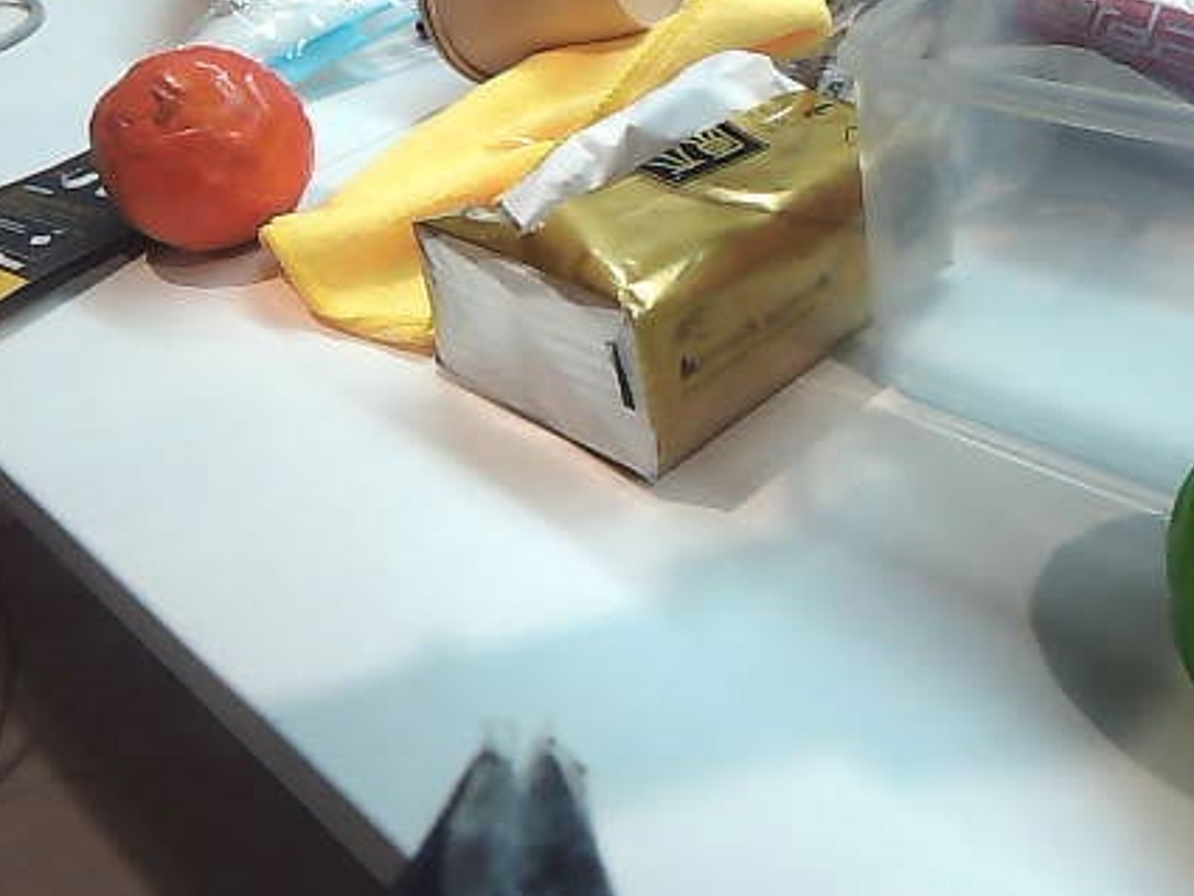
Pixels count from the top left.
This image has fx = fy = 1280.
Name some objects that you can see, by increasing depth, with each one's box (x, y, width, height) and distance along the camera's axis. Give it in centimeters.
- gold tissue pack: [416, 93, 452, 384]; 32.5 cm
- red tomato: [90, 45, 222, 205]; 45.0 cm

